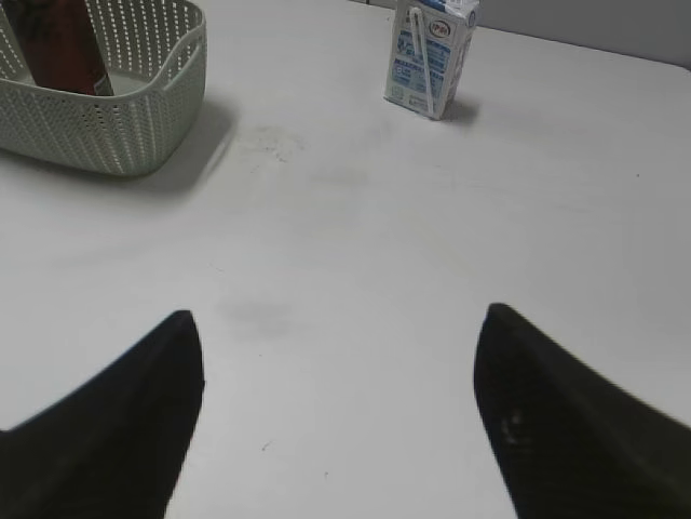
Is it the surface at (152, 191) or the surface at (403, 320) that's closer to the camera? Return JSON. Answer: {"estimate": "surface at (403, 320)"}
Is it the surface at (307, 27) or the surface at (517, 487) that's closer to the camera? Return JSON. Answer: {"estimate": "surface at (517, 487)"}
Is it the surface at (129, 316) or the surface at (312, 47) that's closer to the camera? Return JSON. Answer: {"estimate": "surface at (129, 316)"}
